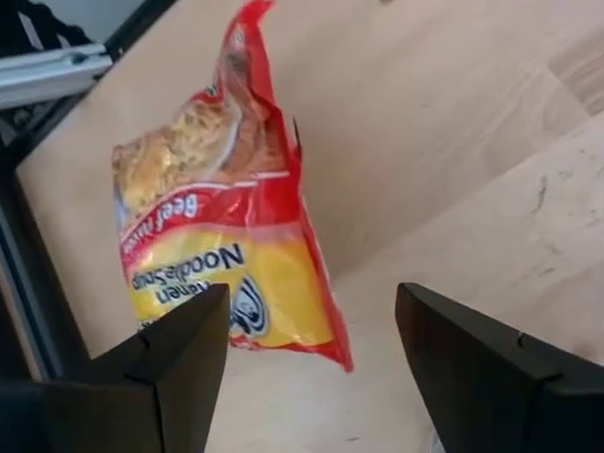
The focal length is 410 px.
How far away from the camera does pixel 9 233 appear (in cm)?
25.0

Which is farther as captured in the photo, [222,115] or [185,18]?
[185,18]

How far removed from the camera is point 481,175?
0.177 metres

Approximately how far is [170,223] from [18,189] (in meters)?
0.188

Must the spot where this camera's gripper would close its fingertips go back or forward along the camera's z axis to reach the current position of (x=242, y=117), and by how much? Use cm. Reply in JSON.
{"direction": "forward", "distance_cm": 2.8}

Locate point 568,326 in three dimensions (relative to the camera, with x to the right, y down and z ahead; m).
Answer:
(0.103, 0.039, 0.164)

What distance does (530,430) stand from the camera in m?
0.061

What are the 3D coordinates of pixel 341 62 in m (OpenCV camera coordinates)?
(0.019, -0.080, 0.200)

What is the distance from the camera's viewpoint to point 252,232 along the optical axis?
0.133 metres

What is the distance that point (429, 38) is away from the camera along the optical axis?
0.187 meters

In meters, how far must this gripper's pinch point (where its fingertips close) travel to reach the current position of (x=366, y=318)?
0.086

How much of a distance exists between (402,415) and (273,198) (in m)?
0.117

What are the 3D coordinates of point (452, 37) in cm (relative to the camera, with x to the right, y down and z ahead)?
(6.6, -8.4, 18.4)

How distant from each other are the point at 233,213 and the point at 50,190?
0.624ft

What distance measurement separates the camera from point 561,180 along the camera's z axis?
0.168 metres

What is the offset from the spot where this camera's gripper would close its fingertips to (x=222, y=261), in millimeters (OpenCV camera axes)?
(-30, -7, 29)

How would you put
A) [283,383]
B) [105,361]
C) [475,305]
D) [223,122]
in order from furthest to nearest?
1. [283,383]
2. [475,305]
3. [223,122]
4. [105,361]

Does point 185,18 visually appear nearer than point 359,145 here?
No

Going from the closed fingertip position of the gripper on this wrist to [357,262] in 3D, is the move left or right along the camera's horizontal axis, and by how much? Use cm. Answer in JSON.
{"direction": "right", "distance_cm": 2.3}

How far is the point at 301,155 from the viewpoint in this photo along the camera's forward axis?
203mm

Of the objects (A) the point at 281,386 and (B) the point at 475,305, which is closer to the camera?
(B) the point at 475,305

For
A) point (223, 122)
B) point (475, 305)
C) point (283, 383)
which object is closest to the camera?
point (223, 122)

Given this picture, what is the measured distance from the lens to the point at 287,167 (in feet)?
0.431

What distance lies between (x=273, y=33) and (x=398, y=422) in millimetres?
198

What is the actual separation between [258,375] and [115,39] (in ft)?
0.726

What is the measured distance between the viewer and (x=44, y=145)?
26.3cm

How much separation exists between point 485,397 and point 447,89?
0.147 metres
